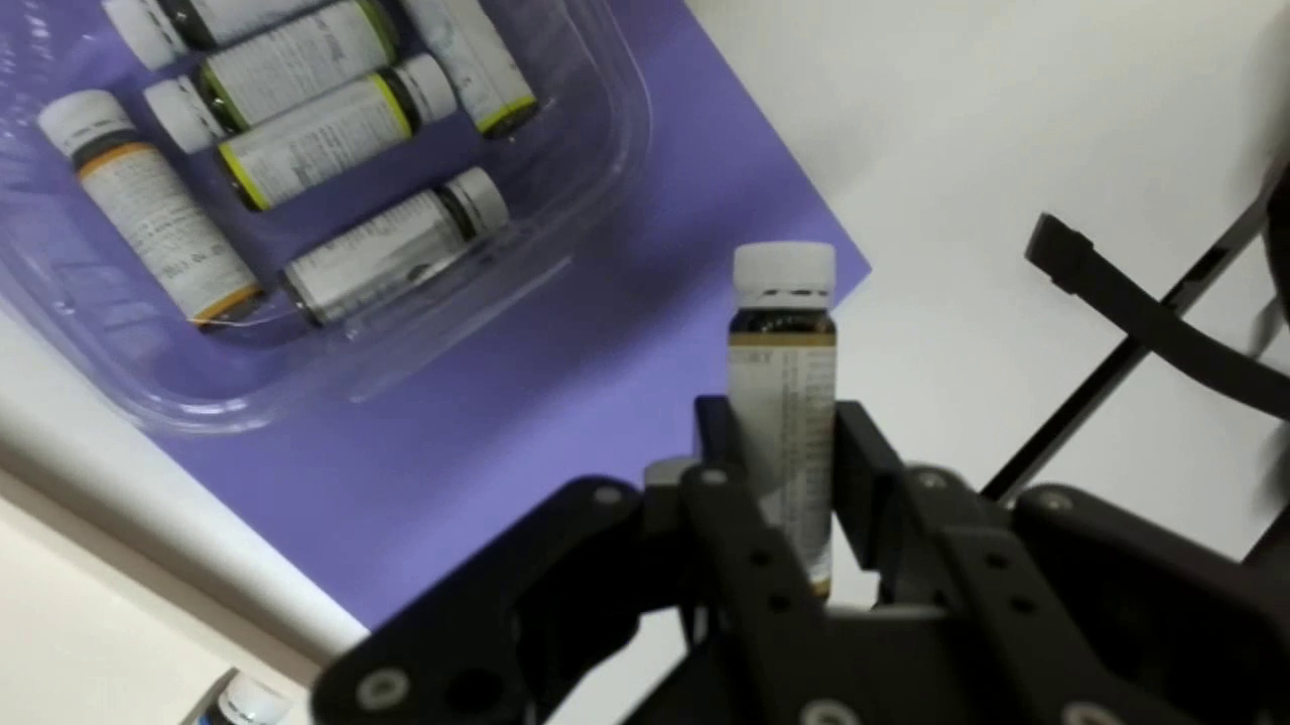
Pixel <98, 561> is 17 mm above the table.
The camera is 293 mm above the table.
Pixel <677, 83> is 0 mm above the table.
